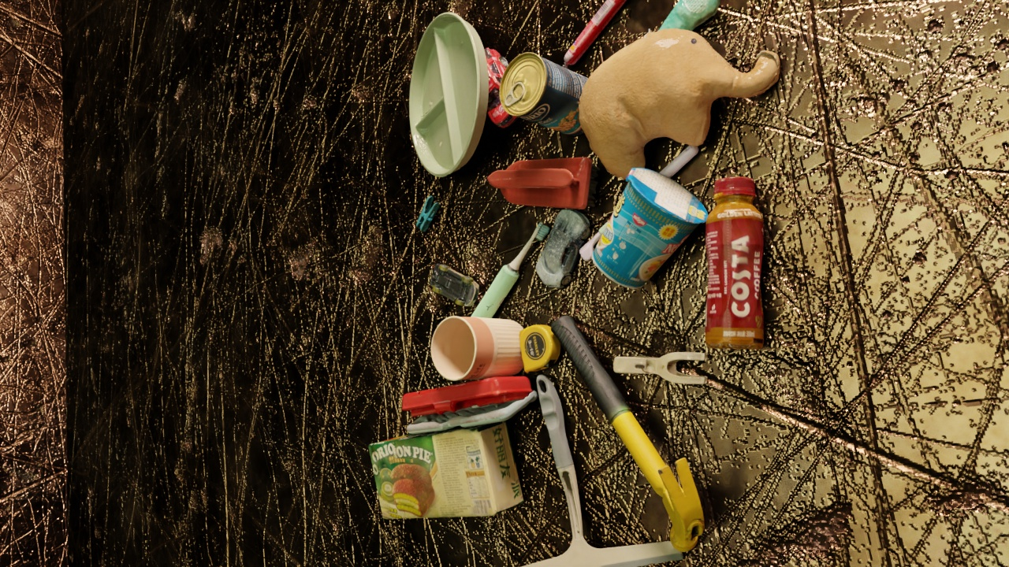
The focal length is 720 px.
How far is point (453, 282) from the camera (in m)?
1.03
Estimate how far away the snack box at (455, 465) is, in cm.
101.6
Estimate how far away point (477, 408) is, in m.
0.95
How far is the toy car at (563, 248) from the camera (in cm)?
91.9
